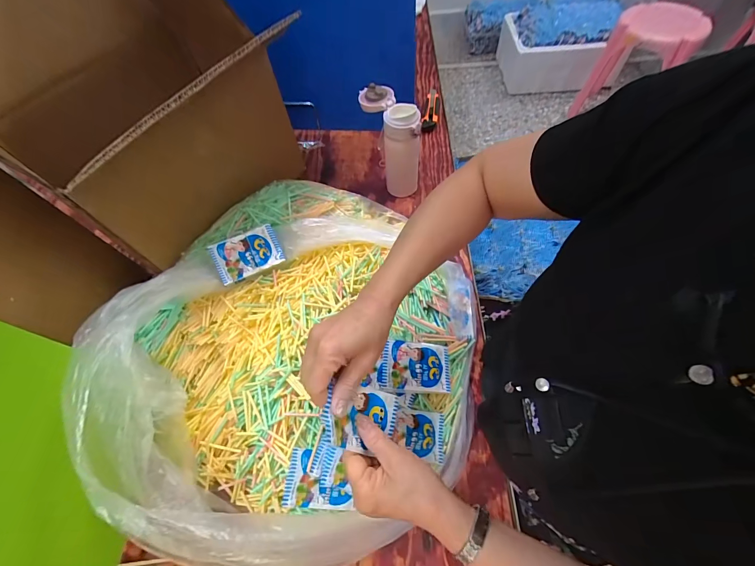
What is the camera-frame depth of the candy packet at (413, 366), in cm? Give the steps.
Edges: (375, 367), (449, 367)
True size across the line of sight ≈ 10.9 cm
Size in pixels = 449 − 375 = 74 px
Focal length ≈ 330 px
Depth = focal length × true size ÷ size in pixels = 330 × 10.9 ÷ 74 = 48.6 cm
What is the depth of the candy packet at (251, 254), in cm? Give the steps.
Edges: (215, 269), (279, 241)
True size across the line of sight ≈ 11.7 cm
Size in pixels = √((279 − 215)² + (269 − 241)²) = 70 px
Depth = focal length × true size ÷ size in pixels = 330 × 11.7 ÷ 70 = 55.2 cm
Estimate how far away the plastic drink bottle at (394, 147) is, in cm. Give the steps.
Edges: (371, 83), (408, 196)
True size across the line of sight ≈ 24.0 cm
Size in pixels = √((408 − 371)² + (196 − 83)²) = 119 px
Depth = focal length × true size ÷ size in pixels = 330 × 24.0 ÷ 119 = 66.6 cm
